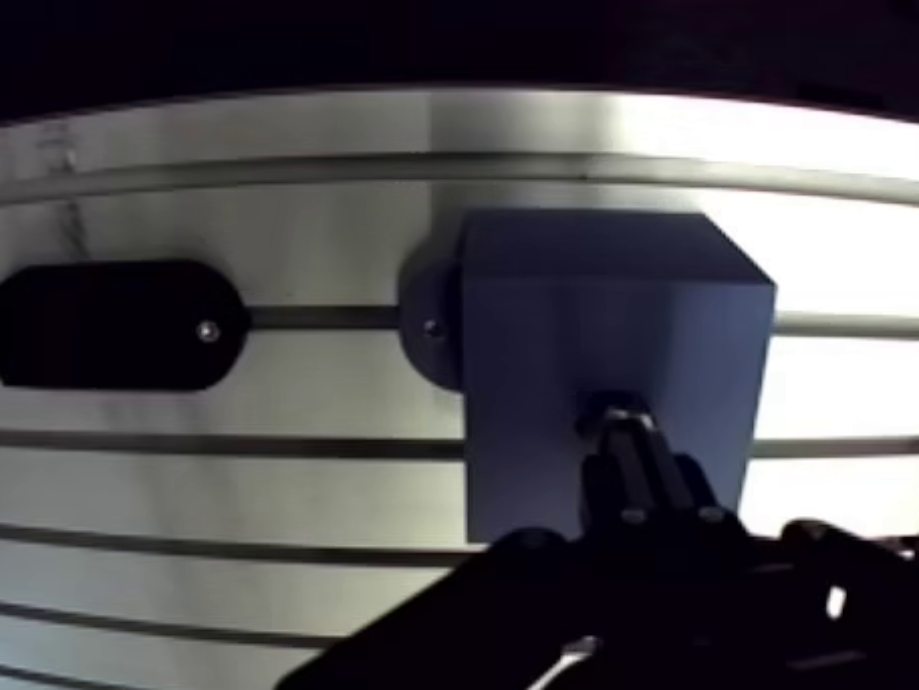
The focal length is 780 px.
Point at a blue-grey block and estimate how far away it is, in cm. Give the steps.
Position in the image: (615, 295)
Edge pixels: (464, 376), (760, 376)
Span in pixels = 760 − 464 = 296 px
Actual span ≈ 7.2 cm
Depth = focal length × actual span / span in pixels = 780 × 7.2 / 296 = 19.0 cm
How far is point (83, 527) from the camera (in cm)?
29.0
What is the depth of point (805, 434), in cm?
27.3
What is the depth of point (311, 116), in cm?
22.1
